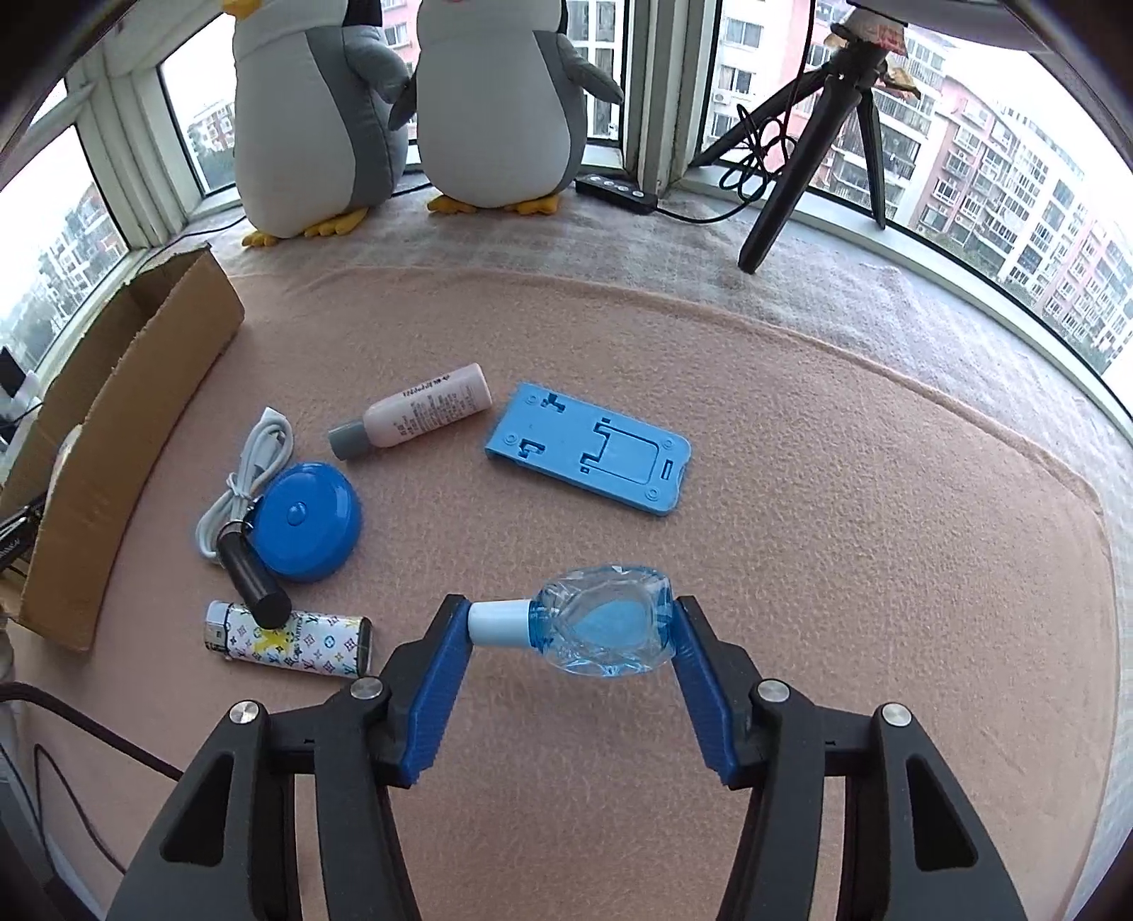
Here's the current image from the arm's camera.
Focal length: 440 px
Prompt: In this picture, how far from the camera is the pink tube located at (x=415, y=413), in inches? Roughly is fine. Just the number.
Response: 7

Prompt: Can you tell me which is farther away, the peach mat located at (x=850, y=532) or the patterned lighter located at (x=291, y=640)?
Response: peach mat

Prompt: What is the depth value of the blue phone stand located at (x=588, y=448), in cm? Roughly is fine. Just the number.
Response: 17

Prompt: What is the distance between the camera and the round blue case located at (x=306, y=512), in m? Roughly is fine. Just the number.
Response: 0.15

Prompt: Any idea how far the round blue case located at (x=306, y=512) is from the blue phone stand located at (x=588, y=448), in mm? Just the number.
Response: 116

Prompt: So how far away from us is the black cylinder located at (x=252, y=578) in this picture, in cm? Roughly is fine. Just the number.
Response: 13

